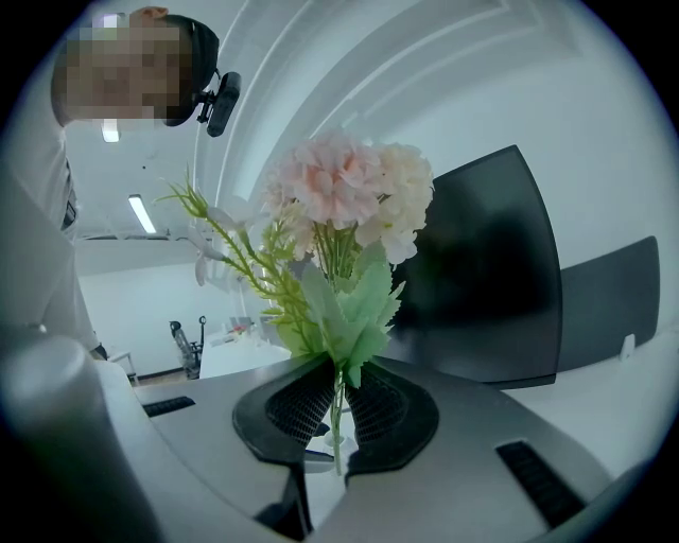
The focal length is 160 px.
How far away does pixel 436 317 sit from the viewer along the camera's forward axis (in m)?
0.214

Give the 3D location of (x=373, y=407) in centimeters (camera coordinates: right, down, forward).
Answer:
(1.8, 7.4, 7.0)

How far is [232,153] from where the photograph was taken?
73.6 centimetres

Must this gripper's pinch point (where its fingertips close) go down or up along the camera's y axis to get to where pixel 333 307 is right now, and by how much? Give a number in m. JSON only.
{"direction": "up", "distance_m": 0.033}

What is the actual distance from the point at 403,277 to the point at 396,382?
0.640ft

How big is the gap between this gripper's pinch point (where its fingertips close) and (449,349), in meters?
0.212

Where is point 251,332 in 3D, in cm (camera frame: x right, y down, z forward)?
(-73.1, 51.4, 117.3)

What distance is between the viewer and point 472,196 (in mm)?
157

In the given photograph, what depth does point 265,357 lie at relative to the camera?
87.2cm

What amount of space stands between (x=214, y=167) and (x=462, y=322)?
4.576 feet

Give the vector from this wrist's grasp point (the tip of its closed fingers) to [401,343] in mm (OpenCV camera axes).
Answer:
(114, 76, 153)

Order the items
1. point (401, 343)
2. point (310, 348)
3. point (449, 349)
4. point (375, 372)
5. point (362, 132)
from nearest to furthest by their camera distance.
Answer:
point (375, 372) → point (310, 348) → point (449, 349) → point (401, 343) → point (362, 132)

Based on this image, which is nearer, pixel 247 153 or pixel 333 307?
pixel 333 307

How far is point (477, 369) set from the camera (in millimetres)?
175

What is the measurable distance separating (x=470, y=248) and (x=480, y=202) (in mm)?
60

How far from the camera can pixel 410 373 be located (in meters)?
0.067

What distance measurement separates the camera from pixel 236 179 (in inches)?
37.56

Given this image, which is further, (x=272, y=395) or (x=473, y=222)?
(x=473, y=222)

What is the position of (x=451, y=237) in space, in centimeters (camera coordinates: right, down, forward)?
(14.6, -4.4, 18.5)

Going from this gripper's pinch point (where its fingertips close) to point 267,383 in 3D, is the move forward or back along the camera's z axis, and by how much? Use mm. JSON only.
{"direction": "back", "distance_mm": 49}

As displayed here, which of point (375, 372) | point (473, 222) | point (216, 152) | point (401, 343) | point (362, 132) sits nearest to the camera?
point (375, 372)

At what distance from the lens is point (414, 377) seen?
0.064 m

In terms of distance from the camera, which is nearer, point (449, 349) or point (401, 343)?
point (449, 349)

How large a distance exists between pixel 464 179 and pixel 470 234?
7.2 centimetres

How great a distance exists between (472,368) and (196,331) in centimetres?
380.3

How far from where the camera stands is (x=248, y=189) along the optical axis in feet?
3.587

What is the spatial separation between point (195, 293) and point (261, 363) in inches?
120.54
